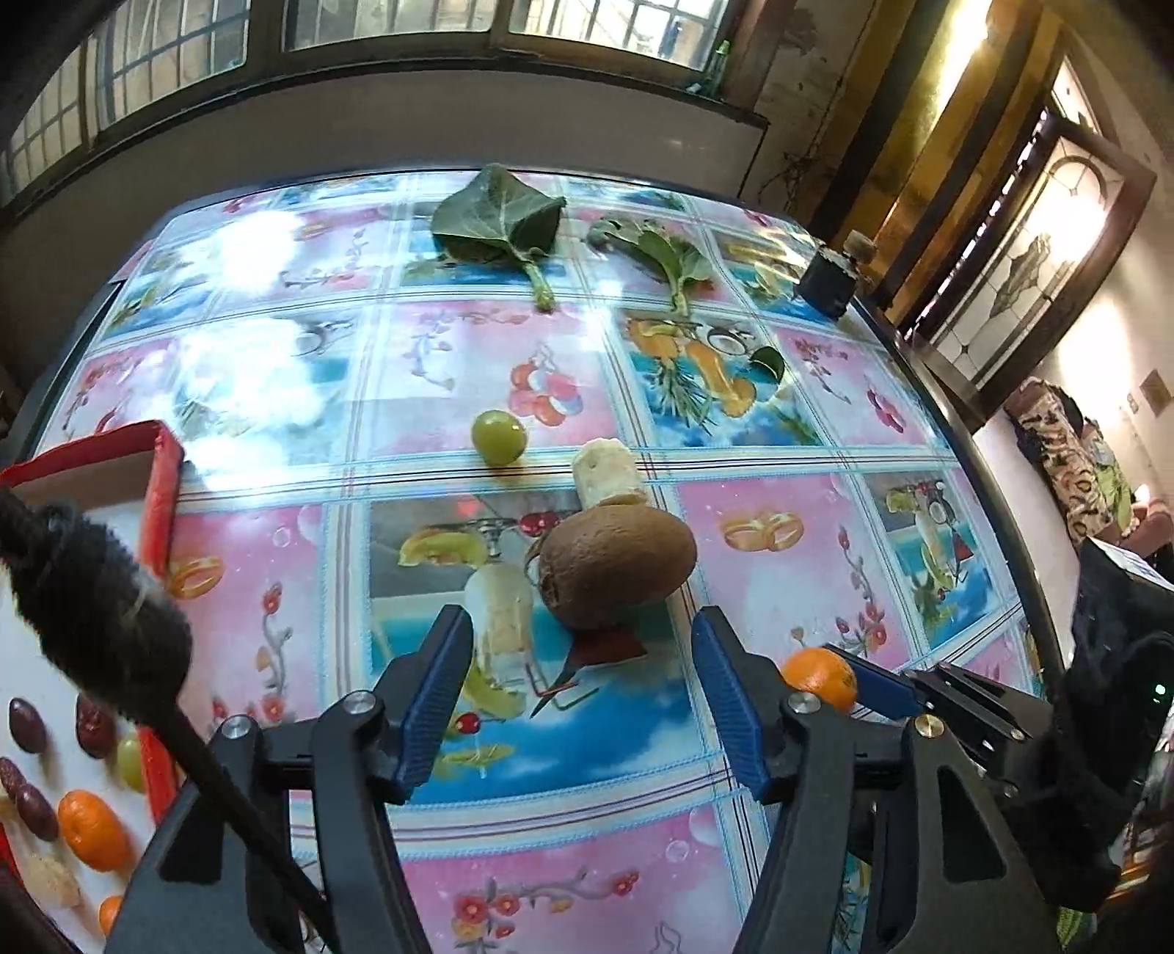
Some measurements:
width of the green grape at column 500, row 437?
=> Best guess: 2.4 centimetres.
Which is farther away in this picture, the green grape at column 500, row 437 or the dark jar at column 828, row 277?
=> The dark jar, it's more distant.
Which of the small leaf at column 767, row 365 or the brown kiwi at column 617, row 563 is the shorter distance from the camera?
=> The brown kiwi is in front.
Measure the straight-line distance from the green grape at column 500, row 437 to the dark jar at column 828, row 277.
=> Approximately 37.0 centimetres.
